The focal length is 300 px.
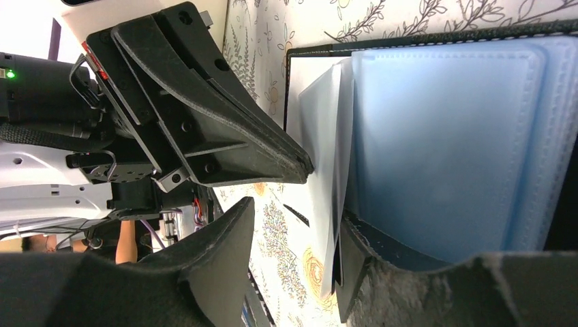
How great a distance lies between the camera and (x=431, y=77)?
8.9 centimetres

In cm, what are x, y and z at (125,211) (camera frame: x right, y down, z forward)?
(-24.9, 6.7, 43.8)

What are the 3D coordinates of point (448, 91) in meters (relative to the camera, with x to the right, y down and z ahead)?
(0.045, -0.022, 0.085)

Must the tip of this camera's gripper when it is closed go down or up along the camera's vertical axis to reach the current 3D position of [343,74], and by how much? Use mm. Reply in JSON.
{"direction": "up", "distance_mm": 55}

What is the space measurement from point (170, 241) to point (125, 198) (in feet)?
3.576

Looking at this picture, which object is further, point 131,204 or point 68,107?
point 131,204

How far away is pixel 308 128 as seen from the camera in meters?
0.160

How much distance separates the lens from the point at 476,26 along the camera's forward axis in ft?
0.282

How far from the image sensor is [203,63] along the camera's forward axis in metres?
0.164

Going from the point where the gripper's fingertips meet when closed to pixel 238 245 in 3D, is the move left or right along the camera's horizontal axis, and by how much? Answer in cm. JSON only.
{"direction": "left", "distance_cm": 1.8}

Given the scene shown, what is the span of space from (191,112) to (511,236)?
0.160 metres

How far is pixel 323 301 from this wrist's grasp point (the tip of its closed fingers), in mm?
79

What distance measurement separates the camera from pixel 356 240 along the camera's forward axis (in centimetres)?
8.9

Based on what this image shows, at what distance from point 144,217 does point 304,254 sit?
1.217 feet

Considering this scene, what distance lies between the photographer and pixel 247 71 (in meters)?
0.254

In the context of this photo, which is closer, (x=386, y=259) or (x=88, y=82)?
(x=386, y=259)

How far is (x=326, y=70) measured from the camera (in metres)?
0.148

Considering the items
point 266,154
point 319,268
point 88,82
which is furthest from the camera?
point 88,82

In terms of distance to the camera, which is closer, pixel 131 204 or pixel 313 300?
pixel 313 300

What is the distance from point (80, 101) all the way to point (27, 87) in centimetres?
2.9

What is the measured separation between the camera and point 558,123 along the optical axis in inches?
2.66

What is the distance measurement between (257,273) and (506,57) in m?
0.276

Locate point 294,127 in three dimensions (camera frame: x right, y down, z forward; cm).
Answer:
(0.1, -2.5, 18.4)

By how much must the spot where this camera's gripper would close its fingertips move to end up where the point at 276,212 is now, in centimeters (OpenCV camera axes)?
(-1.2, 1.8, 8.7)

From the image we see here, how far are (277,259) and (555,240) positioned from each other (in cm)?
19.9

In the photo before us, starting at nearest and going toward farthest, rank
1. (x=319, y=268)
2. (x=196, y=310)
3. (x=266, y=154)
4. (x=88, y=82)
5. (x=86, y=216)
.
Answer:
(x=196, y=310), (x=266, y=154), (x=319, y=268), (x=88, y=82), (x=86, y=216)

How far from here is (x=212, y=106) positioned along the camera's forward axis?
0.503 ft
